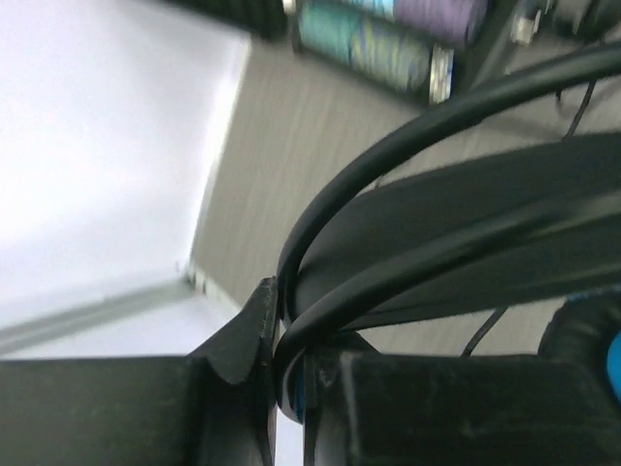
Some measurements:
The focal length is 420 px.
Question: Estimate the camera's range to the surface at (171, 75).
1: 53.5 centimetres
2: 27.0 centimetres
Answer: 1

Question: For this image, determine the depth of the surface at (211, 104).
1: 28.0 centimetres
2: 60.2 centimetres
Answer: 2

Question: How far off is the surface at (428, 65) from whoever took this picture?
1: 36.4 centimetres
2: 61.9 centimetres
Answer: 1

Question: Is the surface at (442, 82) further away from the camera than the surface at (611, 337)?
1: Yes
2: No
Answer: 1

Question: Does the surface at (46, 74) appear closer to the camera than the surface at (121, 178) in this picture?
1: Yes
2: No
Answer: 1

